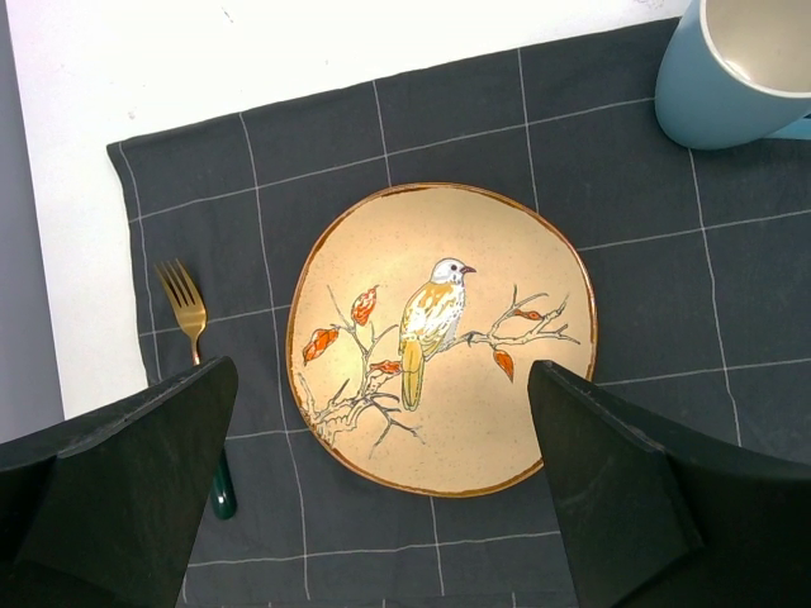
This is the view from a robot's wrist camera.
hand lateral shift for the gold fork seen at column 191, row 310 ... left: 14.9 cm
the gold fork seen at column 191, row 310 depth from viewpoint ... 36.4 cm
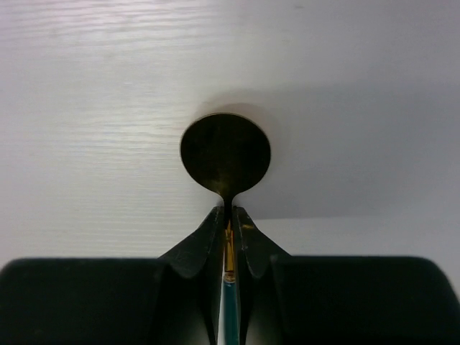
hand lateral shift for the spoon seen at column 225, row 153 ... left: 0.1 cm
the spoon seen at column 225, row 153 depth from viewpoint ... 12.4 cm
